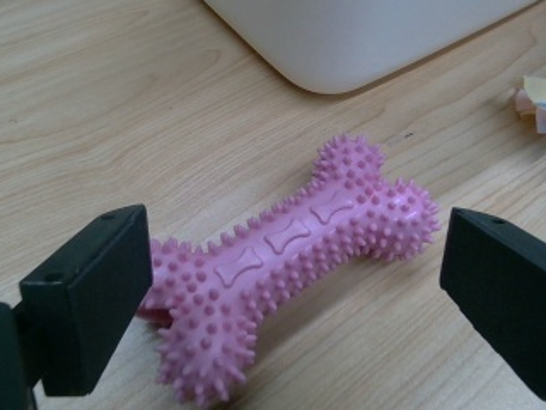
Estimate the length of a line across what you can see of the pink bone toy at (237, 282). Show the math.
True size ≈ 9.8 cm
Endpoints: (162, 341), (378, 175)
Apparent size = √((378 − 162)² + (341 − 175)²) = 272 px
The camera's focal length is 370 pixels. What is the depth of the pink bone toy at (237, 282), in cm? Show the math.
Distance from the camera = focal length × true size ÷ apparent size = 370 × 9.8 ÷ 272 = 13.3 cm
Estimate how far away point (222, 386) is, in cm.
11.1
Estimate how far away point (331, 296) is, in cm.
15.0
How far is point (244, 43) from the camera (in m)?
0.230
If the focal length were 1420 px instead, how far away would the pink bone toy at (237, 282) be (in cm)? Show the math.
Distance from the camera = focal length × true size ÷ apparent size = 1420 × 9.8 ÷ 272 = 51.2 cm
